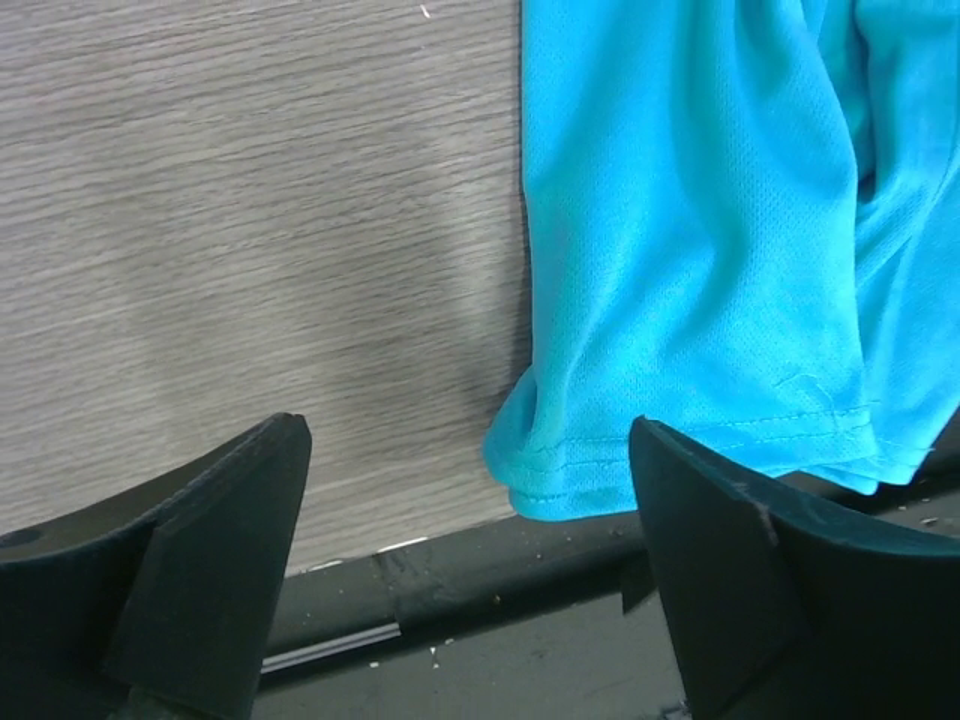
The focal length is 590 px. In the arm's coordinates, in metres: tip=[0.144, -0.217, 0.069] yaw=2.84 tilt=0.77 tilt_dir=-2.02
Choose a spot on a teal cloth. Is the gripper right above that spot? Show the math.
Teal cloth: at (741, 179)
Going straight down, the gripper lands at: (446, 396)
Error right in the picture ≈ 0.091 m
Error up in the picture ≈ 0.071 m
Picture right, in the arm's axes = (cos(yaw), sin(yaw)) = (cos(2.84), sin(2.84)) = (-0.955, 0.297)
Picture up, in the arm's axes = (-sin(yaw), cos(yaw)) = (-0.297, -0.955)
Move = error right · picture right + error up · picture up = 0.091 · (-0.955, 0.297) + 0.071 · (-0.297, -0.955) = (-0.108, -0.041) m
Goal = tip + move = (0.144, -0.217) + (-0.108, -0.041) = (0.036, -0.258) m
Length of the move = √((-0.108)² + (-0.041)²) = 0.116 m
Lined up (within 0.02 m)? 0.116 ≥ 0.02, so no
